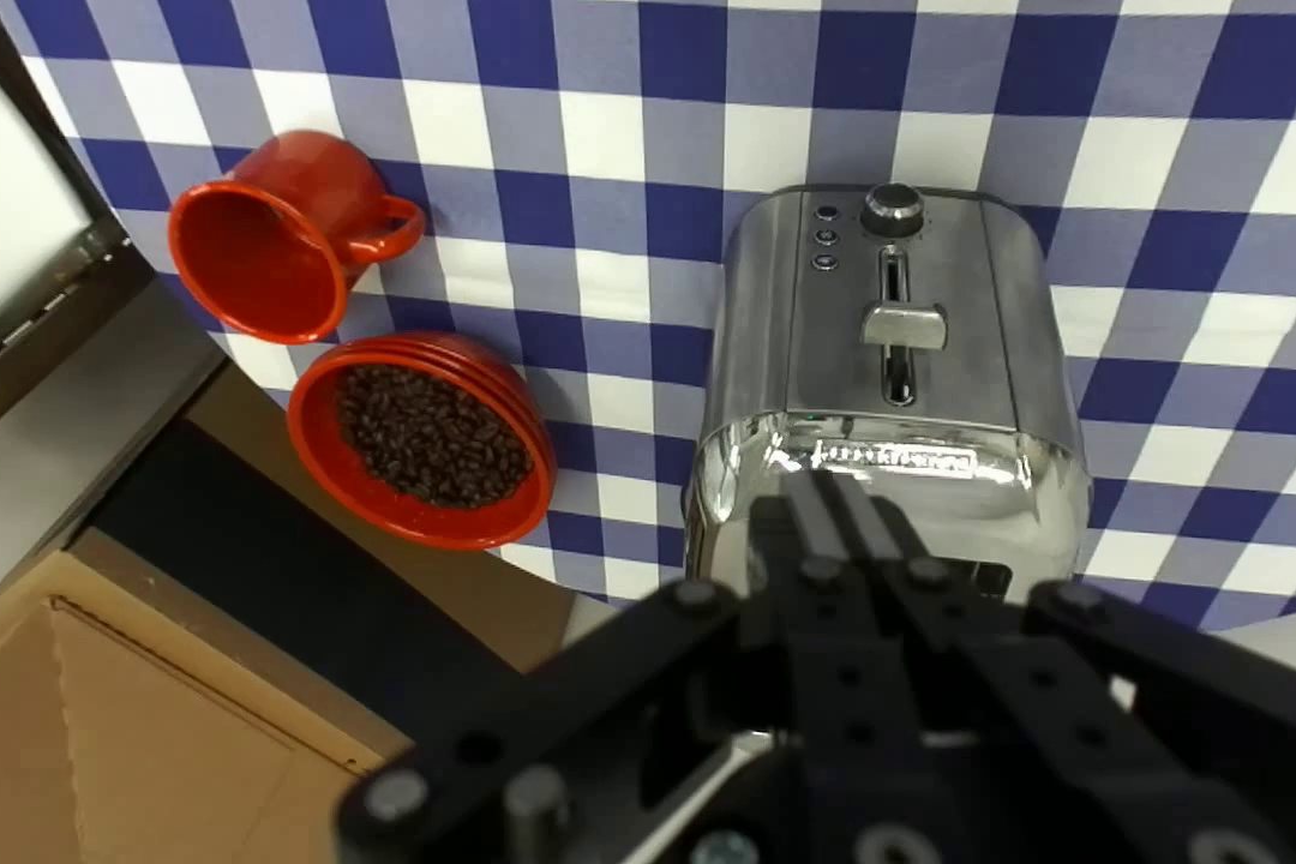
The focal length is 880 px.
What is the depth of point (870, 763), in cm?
8.4
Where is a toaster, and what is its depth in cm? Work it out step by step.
Location: (886, 379)
Edge pixels: (708, 385), (1070, 395)
Apparent size = sqrt((1070 - 708)^2 + (395 - 385)^2) = 362 px
Physical size: about 13.6 cm
Distance from the camera = focal length * physical size / apparent size = 880 * 13.6 / 362 = 33.1 cm
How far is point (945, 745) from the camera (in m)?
0.10
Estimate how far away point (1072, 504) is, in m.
0.30
